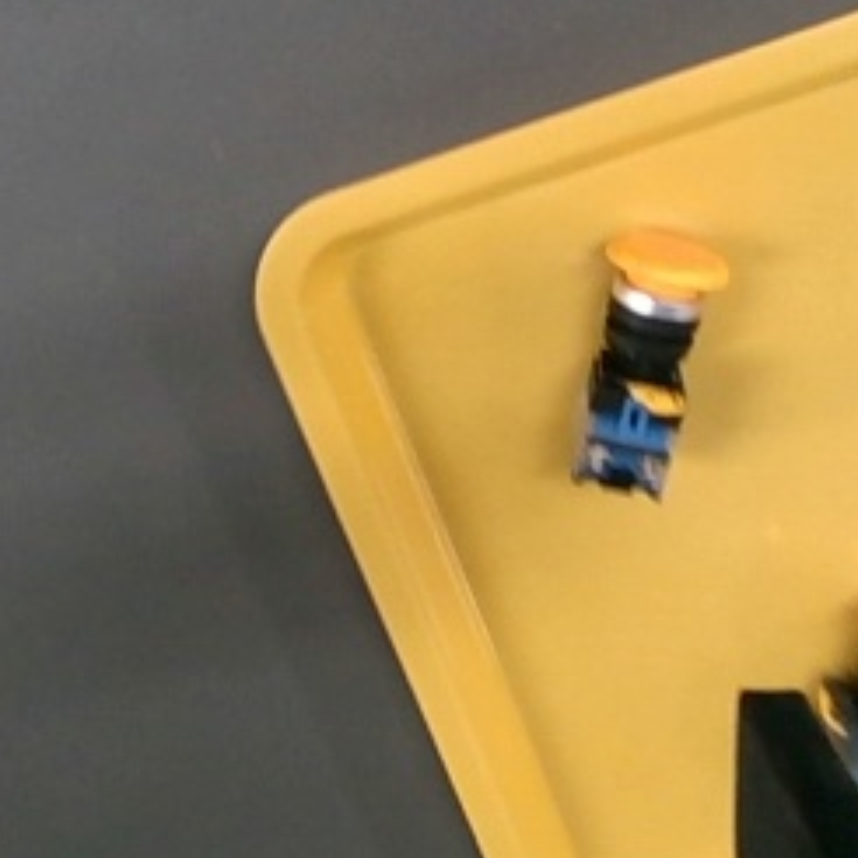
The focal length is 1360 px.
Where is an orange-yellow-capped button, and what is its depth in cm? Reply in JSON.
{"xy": [660, 264], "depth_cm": 41.2}
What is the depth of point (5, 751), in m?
0.535
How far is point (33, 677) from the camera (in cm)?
52.4
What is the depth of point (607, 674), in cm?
49.0
